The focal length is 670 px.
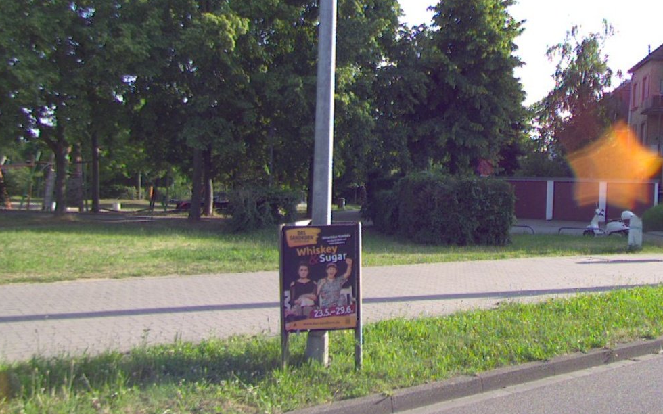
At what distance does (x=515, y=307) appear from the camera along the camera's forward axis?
833cm

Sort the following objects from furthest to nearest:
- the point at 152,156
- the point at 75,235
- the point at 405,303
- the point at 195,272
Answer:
the point at 152,156 → the point at 75,235 → the point at 195,272 → the point at 405,303

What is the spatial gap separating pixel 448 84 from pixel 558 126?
30.5 metres

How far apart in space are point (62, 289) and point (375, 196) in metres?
16.5

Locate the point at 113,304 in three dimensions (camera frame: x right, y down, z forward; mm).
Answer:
(-2460, 1065, 7848)

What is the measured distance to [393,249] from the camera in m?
15.3

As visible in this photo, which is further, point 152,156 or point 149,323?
point 152,156

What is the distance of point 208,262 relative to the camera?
1157 centimetres

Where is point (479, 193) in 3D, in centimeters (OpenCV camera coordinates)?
(407, -37, 1806)

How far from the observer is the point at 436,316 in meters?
7.68

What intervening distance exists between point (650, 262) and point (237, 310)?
1036 centimetres

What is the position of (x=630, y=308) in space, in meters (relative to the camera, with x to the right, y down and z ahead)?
(3.94, 1.28, 8.55)

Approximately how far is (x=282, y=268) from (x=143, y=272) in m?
5.41

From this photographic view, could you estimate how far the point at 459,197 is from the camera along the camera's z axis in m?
18.1

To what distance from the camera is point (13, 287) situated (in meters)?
8.74

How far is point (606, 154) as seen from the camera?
56.1 meters

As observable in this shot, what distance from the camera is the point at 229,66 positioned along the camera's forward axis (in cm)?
2311

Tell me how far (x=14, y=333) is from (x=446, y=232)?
13364mm

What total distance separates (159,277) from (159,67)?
1335cm

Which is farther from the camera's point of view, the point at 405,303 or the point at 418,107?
the point at 418,107

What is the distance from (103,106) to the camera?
24.7m

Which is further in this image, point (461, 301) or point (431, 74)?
point (431, 74)

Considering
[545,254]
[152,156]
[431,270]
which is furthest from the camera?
[152,156]
